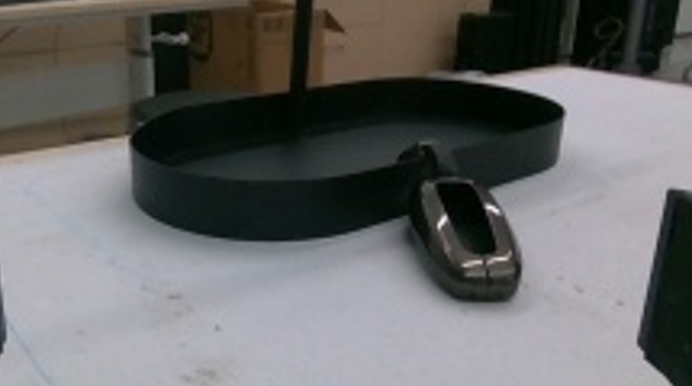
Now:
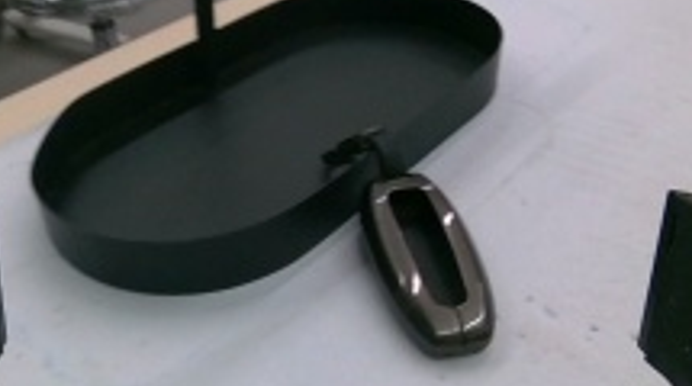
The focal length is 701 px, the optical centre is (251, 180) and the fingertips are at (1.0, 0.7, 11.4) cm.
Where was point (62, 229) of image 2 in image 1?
[148, 170]
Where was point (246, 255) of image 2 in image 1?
[302, 218]
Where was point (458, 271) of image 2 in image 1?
[492, 238]
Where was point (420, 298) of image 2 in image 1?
[453, 248]
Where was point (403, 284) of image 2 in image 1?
[440, 239]
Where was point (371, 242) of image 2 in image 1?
[417, 224]
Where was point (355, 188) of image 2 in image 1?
[408, 184]
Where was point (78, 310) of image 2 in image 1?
[146, 237]
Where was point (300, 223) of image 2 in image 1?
[356, 207]
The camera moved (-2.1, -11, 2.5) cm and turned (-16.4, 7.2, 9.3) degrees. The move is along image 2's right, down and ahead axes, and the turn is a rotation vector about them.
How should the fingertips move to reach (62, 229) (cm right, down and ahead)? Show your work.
Match in image 1: (148, 170)
Lens distortion: small
Without the rotation = (148, 170) rotated by (16.4, -7.2, -9.3) degrees = (32, -14)
Disparity in y = -14 - 229 = -243 px
Pixels from centre = -14 - 180 = -194 px
Depth = (focal length * move down - pixels from centre * move ahead) / disparity = (701 * (-11) - (-194) * 2.5) / (-243) = (-7711 - (-485)) / (-243) = -7226 / (-243) = 29.7 cm
Right of the camera = (x - centre x) * depth / focal length = (62 - 251) * 29.7 / 701 = -8.0 cm
Down from the camera = (y - centre y) * depth / focal length = (229 - 180) * 29.7 / 701 = 2.1 cm
From the fingertips = (right, down, depth) - fingertips = (-8.0, 2.1, 29.7) - (1.0, 0.7, 11.4) = (-9.0, 1.4, 18.3) cm
Between the fingers? no
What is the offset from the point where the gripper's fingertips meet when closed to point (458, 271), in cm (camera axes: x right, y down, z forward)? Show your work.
Match in image 1: (492, 238)
Lens distortion: small
Without the rotation = (492, 238) rotated by (16.4, -7.2, -9.3) degrees = (391, 5)
Disparity in y = 5 - 271 = -266 px
Pixels from centre = 5 - 180 = -175 px
Depth = (focal length * move down - pixels from centre * move ahead) / disparity = (701 * (-11) - (-175) * 2.5) / (-266) = (-7711 - (-437.5)) / (-266) = -7273.5 / (-266) = 27.3 cm
Right of the camera = (x - centre x) * depth / focal length = (458 - 251) * 27.3 / 701 = 8.1 cm
Down from the camera = (y - centre y) * depth / focal length = (271 - 180) * 27.3 / 701 = 3.5 cm
From the fingertips = (right, down, depth) - fingertips = (8.1, 3.5, 27.3) - (1.0, 0.7, 11.4) = (7.1, 2.8, 15.9) cm
Between the fingers? no
